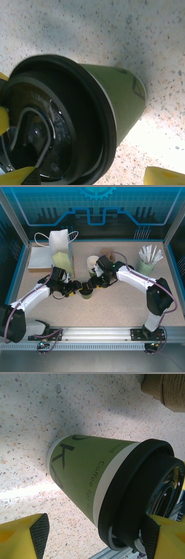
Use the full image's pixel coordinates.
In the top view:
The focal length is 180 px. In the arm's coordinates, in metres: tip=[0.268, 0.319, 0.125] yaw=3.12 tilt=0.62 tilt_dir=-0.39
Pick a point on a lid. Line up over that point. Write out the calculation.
Lid: at (56, 122)
Spot straight below the gripper: (98, 168)
Gap right in the picture ~ -0.018 m
Gap up in the picture ~ 0.028 m
Picture right, in the arm's axes = (cos(yaw), sin(yaw)) = (cos(3.12), sin(3.12)) = (-1.000, 0.022)
Picture up, in the arm's axes = (-sin(yaw), cos(yaw)) = (-0.022, -1.000)
Move = gap right * picture right + gap up * picture up = -0.018 * (-1.000, 0.022) + 0.028 * (-0.022, -1.000) = (0.017, -0.028) m
Target = tip + move = (0.268, 0.319) + (0.017, -0.028) = (0.285, 0.291) m
Distance to move = sqrt(0.017**2 + (-0.028)**2) = 0.033 m
Lined up already (within 0.02 m)? 0.033 >= 0.02, so no
